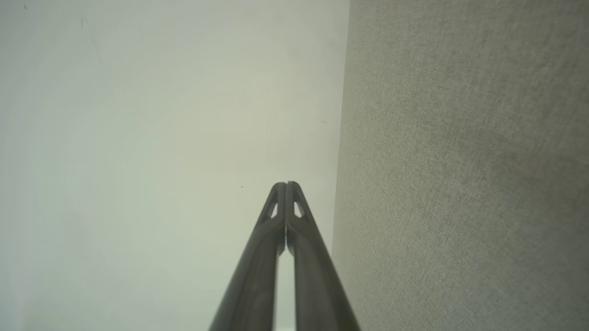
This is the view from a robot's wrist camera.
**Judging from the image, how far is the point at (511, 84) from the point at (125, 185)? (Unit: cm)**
60.5 cm

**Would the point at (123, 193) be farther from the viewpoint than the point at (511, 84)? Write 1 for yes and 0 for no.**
1

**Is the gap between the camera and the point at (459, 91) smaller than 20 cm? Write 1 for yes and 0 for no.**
1

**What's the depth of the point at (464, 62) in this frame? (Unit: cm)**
14.2 cm

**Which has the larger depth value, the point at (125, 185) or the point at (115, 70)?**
The point at (125, 185)

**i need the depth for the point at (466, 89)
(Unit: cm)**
14.3 cm

